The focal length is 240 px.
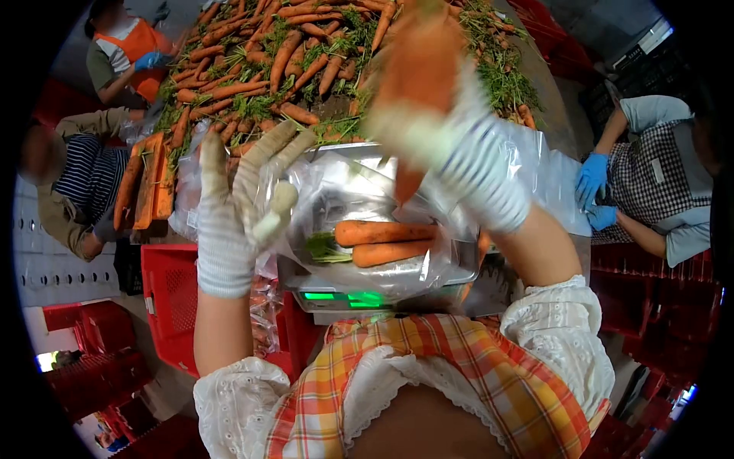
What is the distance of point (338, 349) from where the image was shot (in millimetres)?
261

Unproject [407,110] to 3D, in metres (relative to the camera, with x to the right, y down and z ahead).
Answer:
(0.018, -0.059, 0.106)

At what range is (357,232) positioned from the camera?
1.154ft

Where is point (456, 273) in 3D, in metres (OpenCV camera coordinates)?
(0.140, 0.074, 0.368)

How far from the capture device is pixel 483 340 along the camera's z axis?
8.67 inches

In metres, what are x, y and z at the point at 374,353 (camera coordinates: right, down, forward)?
(0.002, 0.133, 0.227)

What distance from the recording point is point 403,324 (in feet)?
0.89

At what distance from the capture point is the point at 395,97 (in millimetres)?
107

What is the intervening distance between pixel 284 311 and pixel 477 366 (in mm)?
424

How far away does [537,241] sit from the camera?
0.18 m

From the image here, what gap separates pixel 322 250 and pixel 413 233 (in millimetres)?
143

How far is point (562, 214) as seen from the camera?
472mm

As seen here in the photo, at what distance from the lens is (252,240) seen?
0.19 metres

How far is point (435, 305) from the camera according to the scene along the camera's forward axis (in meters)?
0.44
